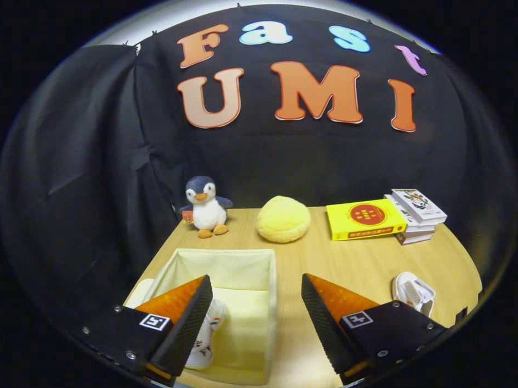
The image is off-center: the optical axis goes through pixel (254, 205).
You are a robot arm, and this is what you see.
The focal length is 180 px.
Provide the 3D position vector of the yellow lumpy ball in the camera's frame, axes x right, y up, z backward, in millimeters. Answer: (78, -38, -514)
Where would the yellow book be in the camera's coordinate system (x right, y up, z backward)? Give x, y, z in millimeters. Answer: (375, -55, -532)
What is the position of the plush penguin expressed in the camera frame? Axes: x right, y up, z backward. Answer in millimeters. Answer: (-154, -2, -587)
